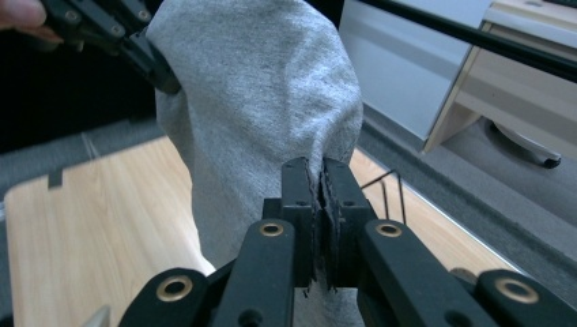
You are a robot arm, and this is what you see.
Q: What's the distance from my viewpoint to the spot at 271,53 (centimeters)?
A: about 14.2 cm
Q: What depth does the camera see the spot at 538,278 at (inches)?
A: about 42.4 in
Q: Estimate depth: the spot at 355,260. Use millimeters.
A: about 79 mm
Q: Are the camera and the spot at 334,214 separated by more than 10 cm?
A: nope
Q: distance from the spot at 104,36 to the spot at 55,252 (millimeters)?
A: about 388 mm
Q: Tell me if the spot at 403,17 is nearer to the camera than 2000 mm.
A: yep
